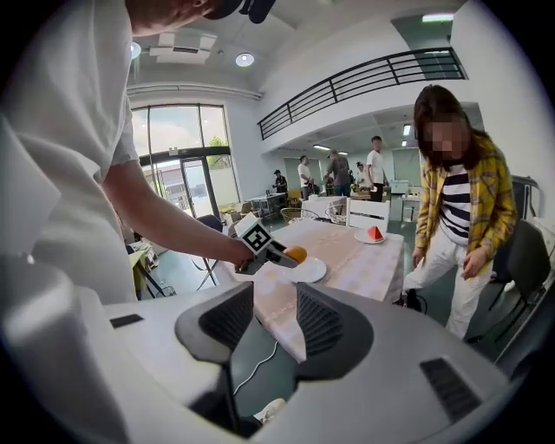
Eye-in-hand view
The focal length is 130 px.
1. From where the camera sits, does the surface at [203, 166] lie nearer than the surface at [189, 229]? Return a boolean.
False
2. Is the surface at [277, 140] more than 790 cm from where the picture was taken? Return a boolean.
False
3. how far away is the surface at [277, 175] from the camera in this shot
465 cm.
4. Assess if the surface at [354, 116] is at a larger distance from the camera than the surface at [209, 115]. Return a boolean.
False
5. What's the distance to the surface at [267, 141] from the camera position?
422 cm.
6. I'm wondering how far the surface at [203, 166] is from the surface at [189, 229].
434 cm.
